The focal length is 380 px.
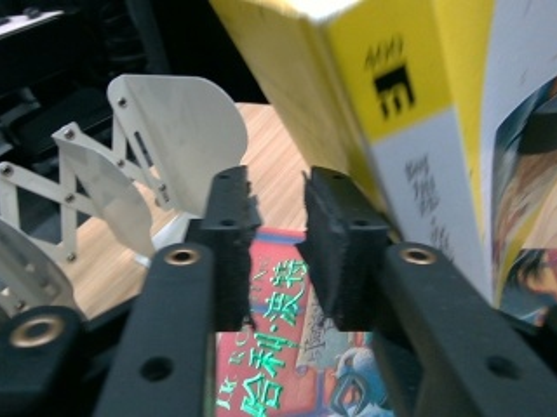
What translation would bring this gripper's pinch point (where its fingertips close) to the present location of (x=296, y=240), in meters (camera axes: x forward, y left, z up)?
(0.185, -0.011, -0.019)

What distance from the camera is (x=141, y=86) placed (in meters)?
0.333

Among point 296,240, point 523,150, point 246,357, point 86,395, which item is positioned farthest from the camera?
point 296,240

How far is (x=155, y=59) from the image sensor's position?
4.470 feet

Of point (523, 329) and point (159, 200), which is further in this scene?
point (159, 200)

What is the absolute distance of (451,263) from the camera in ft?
0.244

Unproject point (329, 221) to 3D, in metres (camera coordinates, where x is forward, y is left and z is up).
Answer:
(0.090, -0.012, -0.003)

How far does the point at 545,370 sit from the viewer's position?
0.167ft

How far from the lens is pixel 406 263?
0.245 ft

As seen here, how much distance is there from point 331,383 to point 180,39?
1363 millimetres

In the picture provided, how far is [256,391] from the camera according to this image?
222 millimetres

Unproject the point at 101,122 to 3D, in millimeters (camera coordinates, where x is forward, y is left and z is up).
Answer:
(1322, 642, 313)

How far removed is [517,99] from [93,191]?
1.089ft

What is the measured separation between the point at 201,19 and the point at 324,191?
4.700 feet

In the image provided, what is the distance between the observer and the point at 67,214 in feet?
1.104

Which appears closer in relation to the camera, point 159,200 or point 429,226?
point 429,226

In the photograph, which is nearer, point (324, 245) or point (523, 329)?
point (523, 329)

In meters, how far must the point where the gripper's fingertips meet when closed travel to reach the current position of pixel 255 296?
0.165

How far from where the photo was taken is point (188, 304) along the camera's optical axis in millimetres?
61

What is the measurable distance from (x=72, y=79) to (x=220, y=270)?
82.55 inches

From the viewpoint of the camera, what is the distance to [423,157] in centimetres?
9.4

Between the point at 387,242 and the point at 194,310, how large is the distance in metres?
0.045

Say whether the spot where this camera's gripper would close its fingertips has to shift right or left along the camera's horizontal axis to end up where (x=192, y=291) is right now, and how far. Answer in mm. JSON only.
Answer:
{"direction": "left", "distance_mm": 18}

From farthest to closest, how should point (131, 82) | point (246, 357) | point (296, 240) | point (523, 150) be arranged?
point (131, 82), point (296, 240), point (246, 357), point (523, 150)

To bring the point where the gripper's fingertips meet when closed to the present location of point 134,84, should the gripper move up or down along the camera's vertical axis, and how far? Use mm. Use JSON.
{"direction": "up", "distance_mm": 120}

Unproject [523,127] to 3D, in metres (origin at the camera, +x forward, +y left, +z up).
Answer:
(0.134, -0.083, 0.028)

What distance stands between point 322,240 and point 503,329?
45mm
